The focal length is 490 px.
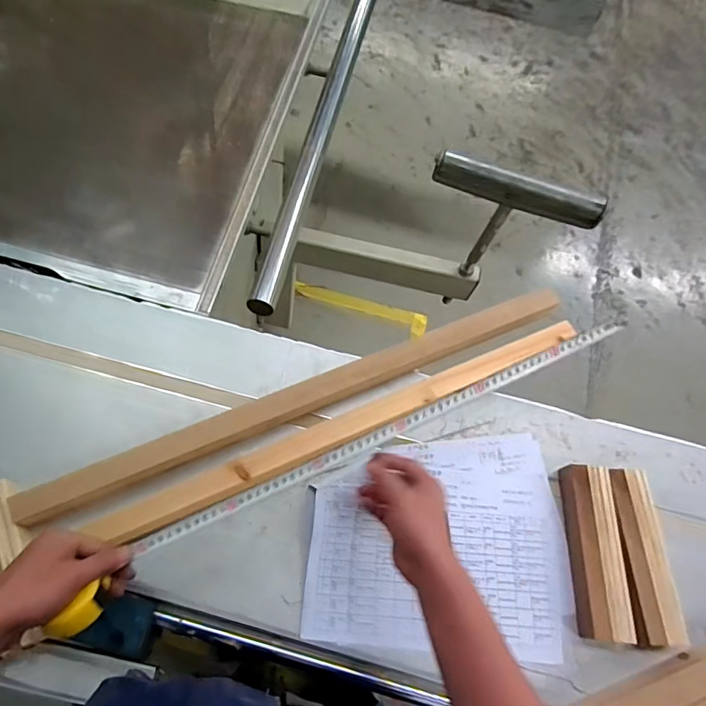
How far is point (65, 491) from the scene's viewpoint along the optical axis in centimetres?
52.7

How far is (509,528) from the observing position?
2.040 feet

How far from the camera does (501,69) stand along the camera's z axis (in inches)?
95.72

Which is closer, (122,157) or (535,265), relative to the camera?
(122,157)

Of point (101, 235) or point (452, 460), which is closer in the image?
point (452, 460)

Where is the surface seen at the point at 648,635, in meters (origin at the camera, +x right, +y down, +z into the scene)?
(0.325, 0.319, 0.570)

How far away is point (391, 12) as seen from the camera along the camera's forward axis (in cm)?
246.8

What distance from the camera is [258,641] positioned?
533mm

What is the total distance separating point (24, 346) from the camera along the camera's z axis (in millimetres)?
623

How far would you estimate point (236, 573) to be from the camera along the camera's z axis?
554 millimetres

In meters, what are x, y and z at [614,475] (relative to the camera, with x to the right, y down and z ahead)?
(0.316, 0.156, 0.646)

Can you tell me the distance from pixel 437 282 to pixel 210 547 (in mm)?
784

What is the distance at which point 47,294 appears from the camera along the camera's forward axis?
2.196 ft

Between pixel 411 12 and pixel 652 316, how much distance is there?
67.15 inches

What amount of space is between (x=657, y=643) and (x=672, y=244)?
1918 millimetres

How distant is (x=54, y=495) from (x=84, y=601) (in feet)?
0.551

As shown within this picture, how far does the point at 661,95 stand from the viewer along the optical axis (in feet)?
8.038

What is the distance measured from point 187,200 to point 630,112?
226.3cm

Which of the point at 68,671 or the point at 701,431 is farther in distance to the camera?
the point at 701,431

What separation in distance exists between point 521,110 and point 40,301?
222.8cm

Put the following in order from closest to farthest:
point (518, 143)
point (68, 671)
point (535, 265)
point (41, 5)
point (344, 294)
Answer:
point (68, 671)
point (41, 5)
point (344, 294)
point (535, 265)
point (518, 143)

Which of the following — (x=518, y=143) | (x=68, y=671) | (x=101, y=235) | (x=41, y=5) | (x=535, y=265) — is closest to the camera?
(x=68, y=671)

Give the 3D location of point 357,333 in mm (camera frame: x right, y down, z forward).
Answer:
(3, -63, 1814)
